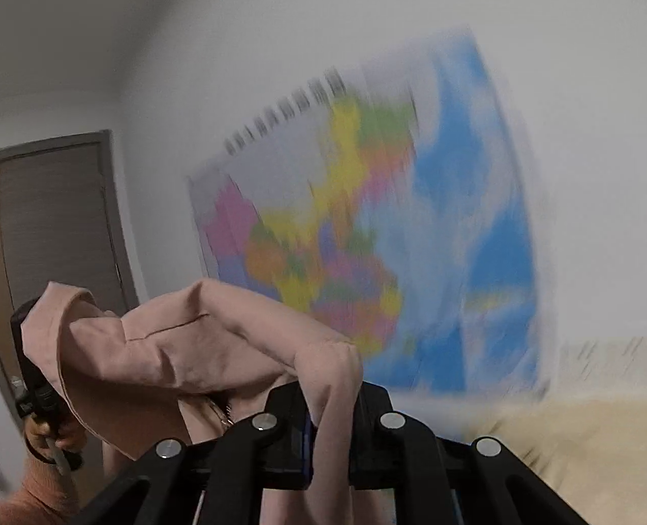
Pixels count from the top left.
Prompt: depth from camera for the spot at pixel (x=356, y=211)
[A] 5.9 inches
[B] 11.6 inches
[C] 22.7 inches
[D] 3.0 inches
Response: [C] 22.7 inches

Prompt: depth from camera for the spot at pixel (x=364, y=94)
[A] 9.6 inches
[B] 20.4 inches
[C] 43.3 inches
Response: [B] 20.4 inches

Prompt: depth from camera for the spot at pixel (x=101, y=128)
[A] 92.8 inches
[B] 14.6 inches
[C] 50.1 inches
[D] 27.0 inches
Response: [C] 50.1 inches

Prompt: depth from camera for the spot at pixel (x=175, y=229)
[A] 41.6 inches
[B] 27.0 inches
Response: [A] 41.6 inches

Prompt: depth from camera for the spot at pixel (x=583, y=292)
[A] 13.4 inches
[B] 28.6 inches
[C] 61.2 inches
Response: [A] 13.4 inches

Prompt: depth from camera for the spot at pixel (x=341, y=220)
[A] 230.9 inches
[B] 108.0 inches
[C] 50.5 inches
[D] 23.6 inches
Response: [D] 23.6 inches

